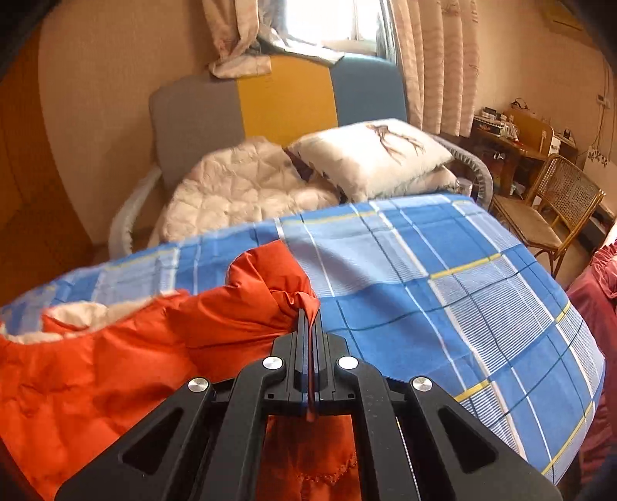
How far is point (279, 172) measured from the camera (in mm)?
784

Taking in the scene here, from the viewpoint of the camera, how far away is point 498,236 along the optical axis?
0.349 meters

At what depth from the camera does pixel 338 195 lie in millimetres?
656

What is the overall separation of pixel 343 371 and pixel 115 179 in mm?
1633

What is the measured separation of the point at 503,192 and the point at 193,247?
66.05 inches

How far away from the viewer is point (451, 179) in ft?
2.623

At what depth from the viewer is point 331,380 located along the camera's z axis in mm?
75

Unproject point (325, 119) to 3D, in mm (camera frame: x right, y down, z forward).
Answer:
(63, -574, 874)

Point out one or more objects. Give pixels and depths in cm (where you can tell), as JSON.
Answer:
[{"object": "puffy orange quilted jacket", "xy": [96, 366]}, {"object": "white printed pillow", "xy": [370, 154], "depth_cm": 63.3}]

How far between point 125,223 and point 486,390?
81.0 cm

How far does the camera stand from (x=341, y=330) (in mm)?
237

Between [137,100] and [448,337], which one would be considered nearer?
[448,337]

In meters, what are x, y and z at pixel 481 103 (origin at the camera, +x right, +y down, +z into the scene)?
(1.286, -1.163, 1.160)

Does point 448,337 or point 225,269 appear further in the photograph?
point 225,269

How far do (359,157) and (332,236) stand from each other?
375 millimetres

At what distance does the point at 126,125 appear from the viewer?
2.887 ft

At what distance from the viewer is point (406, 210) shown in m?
0.411
